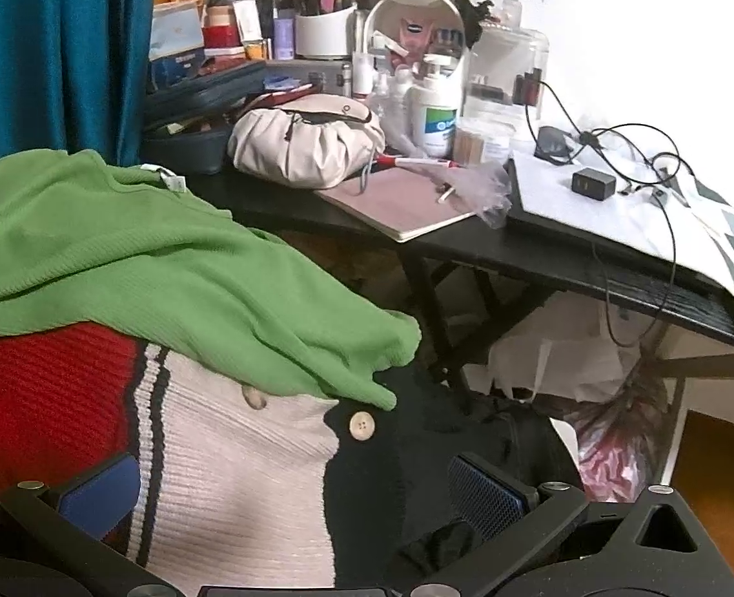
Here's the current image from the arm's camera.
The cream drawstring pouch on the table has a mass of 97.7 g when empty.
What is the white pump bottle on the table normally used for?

It is used to dispense a liquid such as lotion or cleanser.

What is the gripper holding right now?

Nothing, its jaws are open

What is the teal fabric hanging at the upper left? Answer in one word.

Curtain

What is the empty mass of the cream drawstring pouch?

97.7 g

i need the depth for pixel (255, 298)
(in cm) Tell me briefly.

33.3 centimetres.

